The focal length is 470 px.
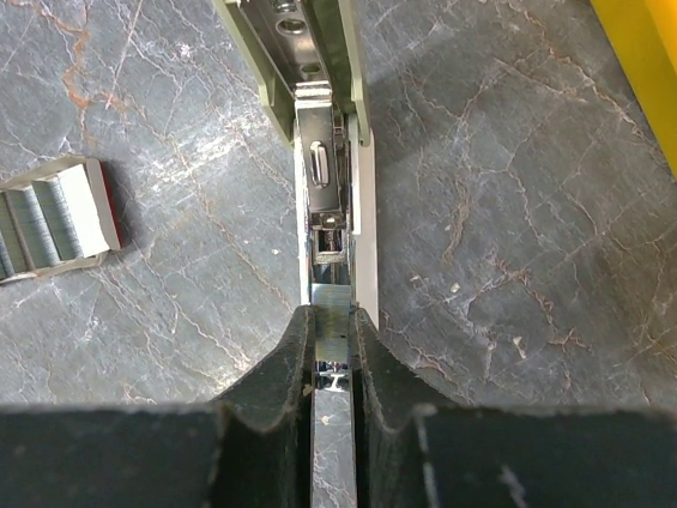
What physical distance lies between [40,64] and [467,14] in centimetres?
17.2

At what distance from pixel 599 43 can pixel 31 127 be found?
225mm

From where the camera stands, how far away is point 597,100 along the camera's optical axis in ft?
0.55

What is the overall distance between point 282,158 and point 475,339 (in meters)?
0.10

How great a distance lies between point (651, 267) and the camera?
17.1 centimetres

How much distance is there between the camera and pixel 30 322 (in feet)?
0.68

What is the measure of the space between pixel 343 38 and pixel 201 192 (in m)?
0.10

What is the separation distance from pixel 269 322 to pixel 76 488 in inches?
6.43

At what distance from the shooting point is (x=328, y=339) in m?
0.15

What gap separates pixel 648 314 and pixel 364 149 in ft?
0.40

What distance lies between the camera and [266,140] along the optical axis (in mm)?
184

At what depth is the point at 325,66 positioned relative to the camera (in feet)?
0.38

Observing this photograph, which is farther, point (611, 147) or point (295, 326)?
point (611, 147)

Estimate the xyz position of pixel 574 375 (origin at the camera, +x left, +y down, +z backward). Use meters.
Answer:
(-0.091, 0.047, -0.179)

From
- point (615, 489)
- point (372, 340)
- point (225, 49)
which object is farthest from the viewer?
point (225, 49)

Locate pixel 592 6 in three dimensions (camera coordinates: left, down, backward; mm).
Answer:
(-89, -87, -164)

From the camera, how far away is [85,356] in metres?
0.21

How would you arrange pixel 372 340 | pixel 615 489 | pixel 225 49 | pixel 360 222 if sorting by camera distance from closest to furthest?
pixel 615 489, pixel 372 340, pixel 360 222, pixel 225 49

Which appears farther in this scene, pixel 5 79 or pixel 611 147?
pixel 5 79

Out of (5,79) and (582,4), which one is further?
(5,79)

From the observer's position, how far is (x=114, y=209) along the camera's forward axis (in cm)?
19.6

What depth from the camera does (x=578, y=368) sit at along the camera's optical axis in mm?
179

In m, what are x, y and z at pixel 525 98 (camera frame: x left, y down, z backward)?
(-0.068, -0.056, -0.170)
